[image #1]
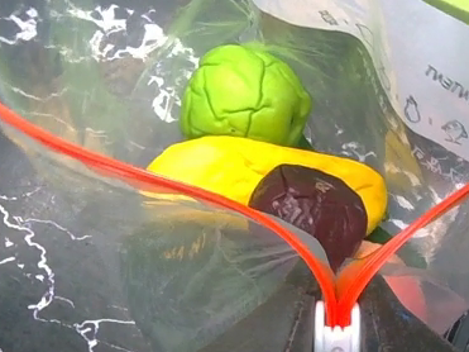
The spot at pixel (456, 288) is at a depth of 32.8 centimeters.
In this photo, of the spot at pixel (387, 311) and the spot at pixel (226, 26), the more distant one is the spot at pixel (226, 26).
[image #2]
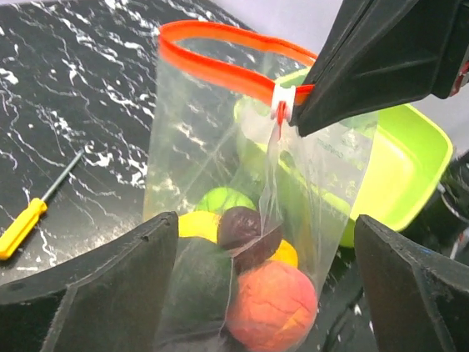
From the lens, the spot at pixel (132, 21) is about 72.9 centimeters away.
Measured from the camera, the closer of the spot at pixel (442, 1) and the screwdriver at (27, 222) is the spot at pixel (442, 1).
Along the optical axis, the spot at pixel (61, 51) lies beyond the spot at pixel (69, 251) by 22.4 centimeters.
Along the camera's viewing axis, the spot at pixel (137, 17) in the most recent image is 74.6 centimeters out.
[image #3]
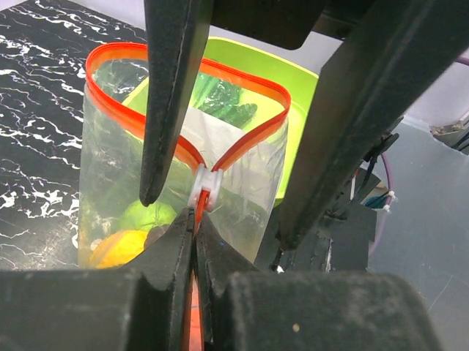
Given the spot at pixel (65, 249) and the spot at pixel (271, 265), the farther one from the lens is the spot at pixel (271, 265).
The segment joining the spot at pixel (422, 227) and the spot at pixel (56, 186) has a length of 56.4 centimeters.
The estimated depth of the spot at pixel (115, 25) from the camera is 72.0 centimeters.
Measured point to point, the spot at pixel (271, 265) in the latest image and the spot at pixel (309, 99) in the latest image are 34.7 centimeters apart.
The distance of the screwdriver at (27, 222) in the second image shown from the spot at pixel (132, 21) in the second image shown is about 50.1 centimeters.
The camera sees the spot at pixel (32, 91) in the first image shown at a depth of 38.9 centimeters.
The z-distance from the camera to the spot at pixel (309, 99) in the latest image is 62.9 centimeters.
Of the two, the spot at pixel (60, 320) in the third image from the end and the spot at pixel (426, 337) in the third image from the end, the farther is the spot at pixel (60, 320) in the third image from the end.
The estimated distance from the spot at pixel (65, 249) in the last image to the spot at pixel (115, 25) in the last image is 58.0 centimeters.
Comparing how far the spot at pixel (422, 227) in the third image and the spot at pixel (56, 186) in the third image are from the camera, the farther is the spot at pixel (422, 227) in the third image.
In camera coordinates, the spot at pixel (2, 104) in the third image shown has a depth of 47.3 centimeters.
